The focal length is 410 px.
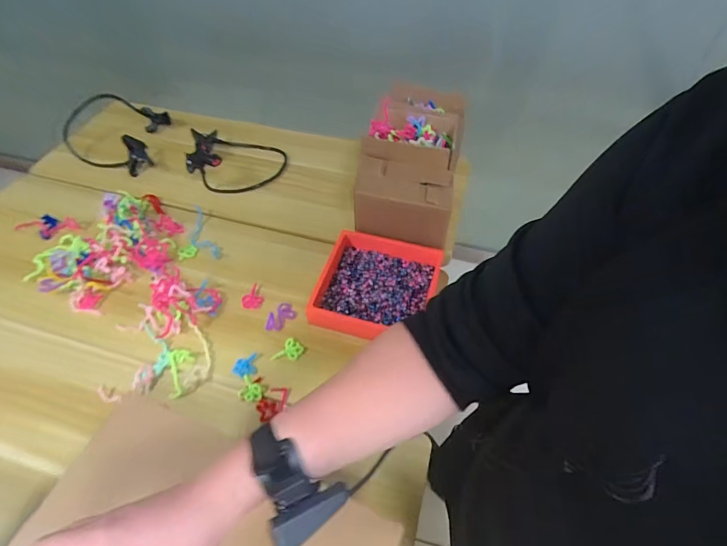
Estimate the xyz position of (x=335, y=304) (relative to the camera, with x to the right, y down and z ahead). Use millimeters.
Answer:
(-63, 69, 915)

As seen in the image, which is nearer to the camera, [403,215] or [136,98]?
[403,215]

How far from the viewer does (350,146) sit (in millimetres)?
1359

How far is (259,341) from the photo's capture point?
2.947 ft

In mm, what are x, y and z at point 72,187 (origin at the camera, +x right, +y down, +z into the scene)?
(-936, -275, 1323)

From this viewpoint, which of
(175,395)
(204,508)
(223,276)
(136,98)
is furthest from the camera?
(136,98)

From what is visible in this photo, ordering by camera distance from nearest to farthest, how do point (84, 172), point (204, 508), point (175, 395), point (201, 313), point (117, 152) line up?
point (204, 508), point (175, 395), point (201, 313), point (84, 172), point (117, 152)

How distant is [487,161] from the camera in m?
1.16

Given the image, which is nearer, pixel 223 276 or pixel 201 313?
pixel 201 313

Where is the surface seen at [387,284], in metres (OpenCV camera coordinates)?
(0.056, 0.025, 0.935)

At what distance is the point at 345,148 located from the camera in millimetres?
1365

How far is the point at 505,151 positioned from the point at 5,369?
4.405 feet

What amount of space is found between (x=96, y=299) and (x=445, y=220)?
821 millimetres

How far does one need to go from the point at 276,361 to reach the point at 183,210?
23.78 inches

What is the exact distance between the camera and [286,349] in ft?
2.79

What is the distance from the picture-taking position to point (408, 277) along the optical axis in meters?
0.95

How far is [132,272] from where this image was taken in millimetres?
1002

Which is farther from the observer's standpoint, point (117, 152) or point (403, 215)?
point (117, 152)

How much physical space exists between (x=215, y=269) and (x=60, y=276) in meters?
0.35

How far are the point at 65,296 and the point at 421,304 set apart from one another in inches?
32.70

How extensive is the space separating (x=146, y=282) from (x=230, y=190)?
1.230ft

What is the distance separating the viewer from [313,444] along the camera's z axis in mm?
353

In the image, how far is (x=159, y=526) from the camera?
1.042 feet
